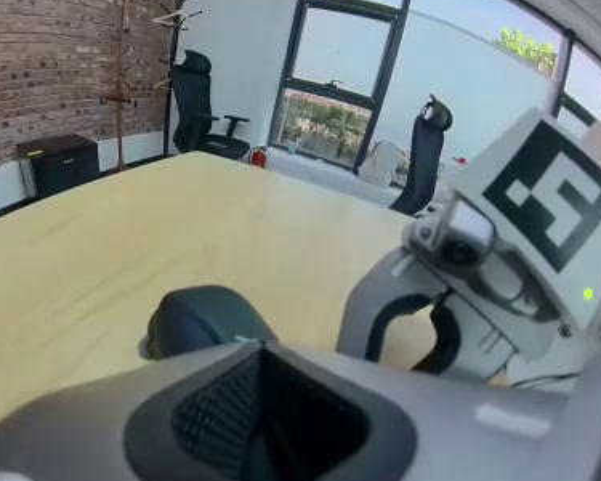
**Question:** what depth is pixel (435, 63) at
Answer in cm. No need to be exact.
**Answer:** 171 cm

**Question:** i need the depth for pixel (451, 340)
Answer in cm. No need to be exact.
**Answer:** 13 cm

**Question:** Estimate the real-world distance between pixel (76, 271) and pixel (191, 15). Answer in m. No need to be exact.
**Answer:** 2.44 m

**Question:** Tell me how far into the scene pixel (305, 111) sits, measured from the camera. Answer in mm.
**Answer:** 2132 mm

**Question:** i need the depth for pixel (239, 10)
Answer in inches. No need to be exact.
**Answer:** 60 in

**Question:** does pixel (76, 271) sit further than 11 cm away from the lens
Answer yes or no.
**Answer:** yes

